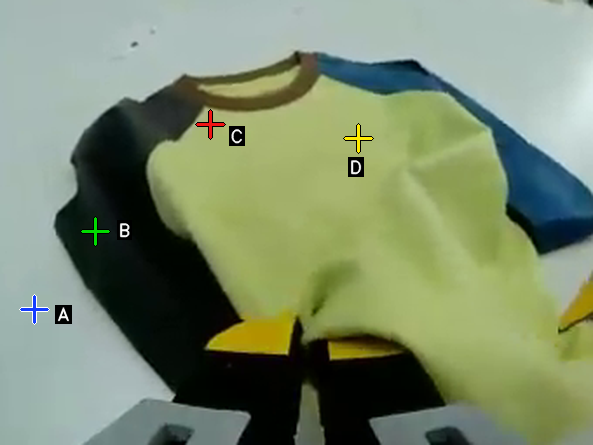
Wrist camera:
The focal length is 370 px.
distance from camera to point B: 7.6 inches.
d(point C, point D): 4.6 inches.
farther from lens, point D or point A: Point D.
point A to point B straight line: 2.5 inches.
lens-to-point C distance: 10.7 inches.
